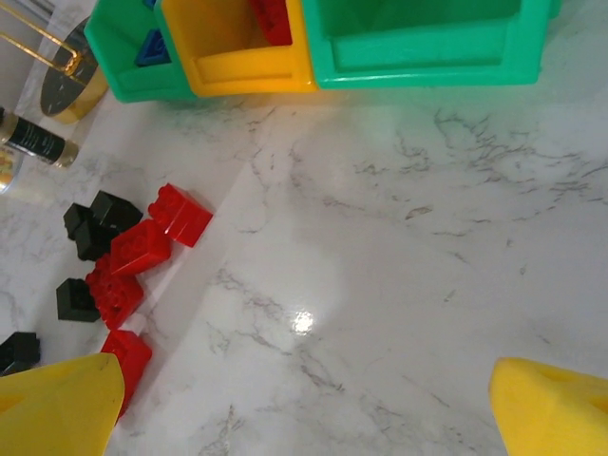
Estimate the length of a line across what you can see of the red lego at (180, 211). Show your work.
Physical span ≈ 3.4 cm
Endpoints: (166, 233), (190, 197)
Span in the image = √((190 − 166)² + (233 − 197)²) = 43 px
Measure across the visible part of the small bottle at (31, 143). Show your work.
Physical span ≈ 3.4 cm
Endpoints: (27, 154), (40, 127)
Span in the image = √((40 − 27)² + (154 − 127)²) = 30 px
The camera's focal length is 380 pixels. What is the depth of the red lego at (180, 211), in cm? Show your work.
Depth = focal length × physical span ÷ span in the image = 380 × 3.4 ÷ 43 = 30.0 cm
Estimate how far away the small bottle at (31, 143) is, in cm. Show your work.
Depth = focal length × physical span ÷ span in the image = 380 × 3.4 ÷ 30 = 43.1 cm
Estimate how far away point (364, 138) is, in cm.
24.2
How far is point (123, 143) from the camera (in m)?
0.40
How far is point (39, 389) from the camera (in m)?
0.07
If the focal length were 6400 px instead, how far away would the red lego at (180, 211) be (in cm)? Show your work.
Depth = focal length × physical span ÷ span in the image = 6400 × 3.4 ÷ 43 = 506.0 cm
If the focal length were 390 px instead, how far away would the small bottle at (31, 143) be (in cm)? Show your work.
Depth = focal length × physical span ÷ span in the image = 390 × 3.4 ÷ 30 = 44.2 cm
